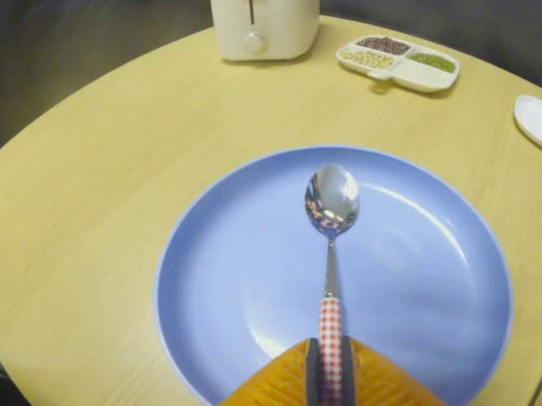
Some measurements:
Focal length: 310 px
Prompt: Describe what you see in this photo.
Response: A gripper with orange fingers holds a metal spoon by its red-and-white checkered handle over a round blue plate. The plate sits on a light wooden table. Behind it are a white toaster-like appliance and a white divided dish holding what look like beans or grains, and part of another white object shows at the right edge.

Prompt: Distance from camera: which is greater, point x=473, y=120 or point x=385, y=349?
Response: Looks like point x=473, y=120.

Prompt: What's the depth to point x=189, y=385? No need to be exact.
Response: About 5 inches.

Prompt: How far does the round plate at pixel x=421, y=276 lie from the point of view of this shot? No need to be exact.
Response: It's roughly 7 inches from the lens.

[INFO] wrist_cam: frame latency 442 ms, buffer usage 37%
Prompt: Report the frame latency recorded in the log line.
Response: The frame latency recorded is 442 ms.

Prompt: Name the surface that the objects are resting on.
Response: A light wooden table

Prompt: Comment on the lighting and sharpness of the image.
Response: The scene is brightly lit with glare reflecting off the plate, and the image is slightly soft.

